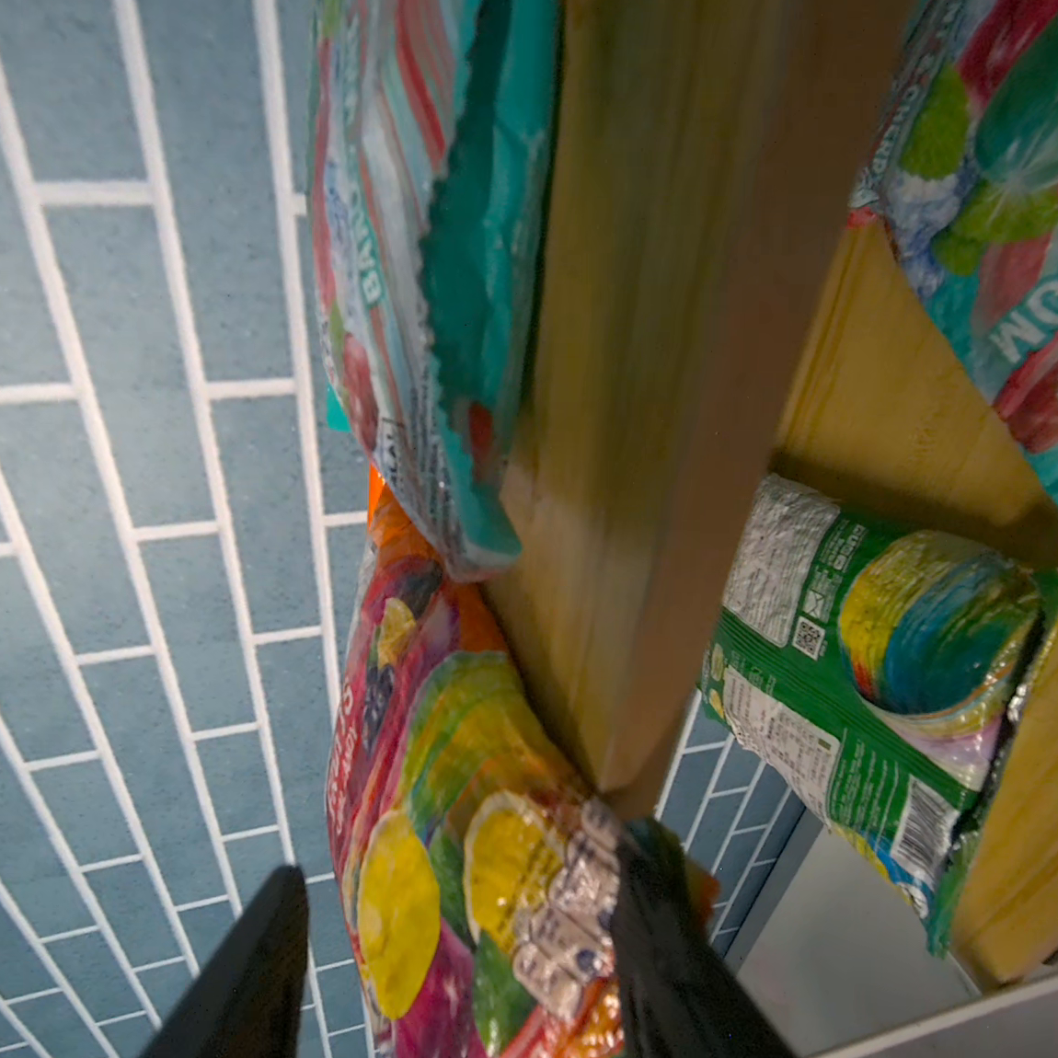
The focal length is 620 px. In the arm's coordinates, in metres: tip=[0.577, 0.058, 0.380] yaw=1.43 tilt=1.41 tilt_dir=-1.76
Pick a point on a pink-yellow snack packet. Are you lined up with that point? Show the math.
Pink-yellow snack packet: pixel (442, 820)
Where the gripper would land if it went straight down: (544, 878)
Gap right in the image: about -0.023 m
Gap up in the image: about -0.010 m (measured in the arm's xy plane; from this camera angle, the point appears above the landing spot)
Image right, in the arm's axes = (cos(yaw), sin(yaw)) = (cos(1.43), sin(1.43)) = (0.140, 0.990)
Image up, in the arm's axes = (-sin(yaw), cos(yaw)) = (-0.990, 0.140)
Move = gap right * image right + gap up * image up = -0.023 * (0.140, 0.990) + (-0.010) * (-0.990, 0.140) = (0.007, -0.024) m
New position = tip + move = (0.577, 0.058) + (0.007, -0.024) = (0.584, 0.034) m
Length of the move = sqrt(0.007^2 + (-0.024)^2) = 0.025 m
Lined up (within 0.02 m)? 0.025 >= 0.02, so no
